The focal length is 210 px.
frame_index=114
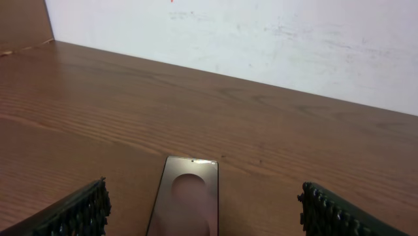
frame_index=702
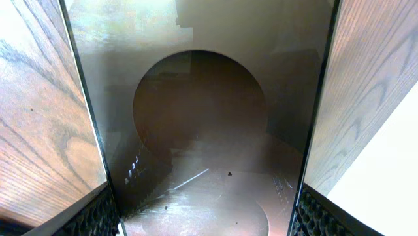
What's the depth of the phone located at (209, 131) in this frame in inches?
3.0

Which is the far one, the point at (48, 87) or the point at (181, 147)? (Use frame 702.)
point at (48, 87)

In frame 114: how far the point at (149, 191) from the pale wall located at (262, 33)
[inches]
18.2

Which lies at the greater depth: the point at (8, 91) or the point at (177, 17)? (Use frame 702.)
point at (8, 91)

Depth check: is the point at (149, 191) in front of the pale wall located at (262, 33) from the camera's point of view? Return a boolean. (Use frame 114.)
true

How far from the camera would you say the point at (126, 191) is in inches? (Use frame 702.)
3.5

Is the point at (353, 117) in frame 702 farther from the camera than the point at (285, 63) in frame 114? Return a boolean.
false

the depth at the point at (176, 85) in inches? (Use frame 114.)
20.0

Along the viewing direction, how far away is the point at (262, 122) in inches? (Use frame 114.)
17.4

